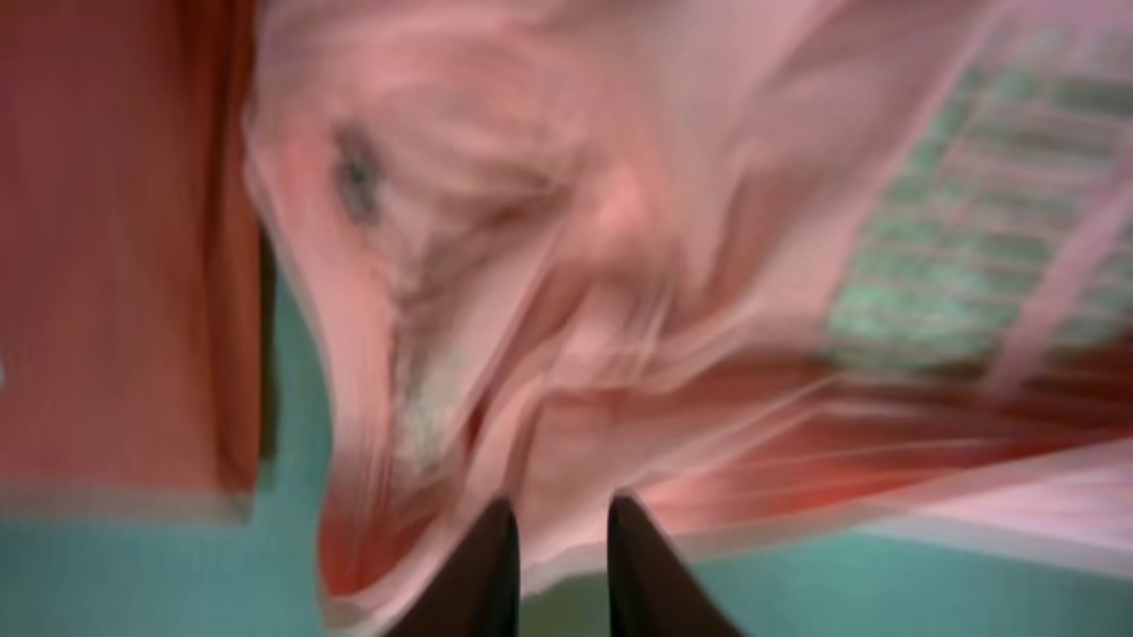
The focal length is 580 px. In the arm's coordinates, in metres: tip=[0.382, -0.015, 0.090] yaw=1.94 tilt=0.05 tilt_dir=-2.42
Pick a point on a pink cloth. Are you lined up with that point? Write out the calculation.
Pink cloth: at (569, 177)
Going straight down, the gripper lands at: (570, 303)
Error right in the picture: about -0.001 m
Error up in the picture: about 0.040 m
Picture right, in the arm's axes = (cos(yaw), sin(yaw)) = (cos(1.94), sin(1.94)) = (-0.361, 0.933)
Picture up, in the arm's axes = (-sin(yaw), cos(yaw)) = (-0.933, -0.361)
Move = error right * picture right + error up * picture up = -0.001 * (-0.361, 0.933) + 0.040 * (-0.933, -0.361) = (-0.037, -0.015) m
New position = tip + move = (0.382, -0.015) + (-0.037, -0.015) = (0.345, -0.030) m
Distance to move = sqrt((-0.037)^2 + (-0.015)^2) = 0.040 m
Lined up (within 0.02 m)? 0.040 >= 0.02, so no
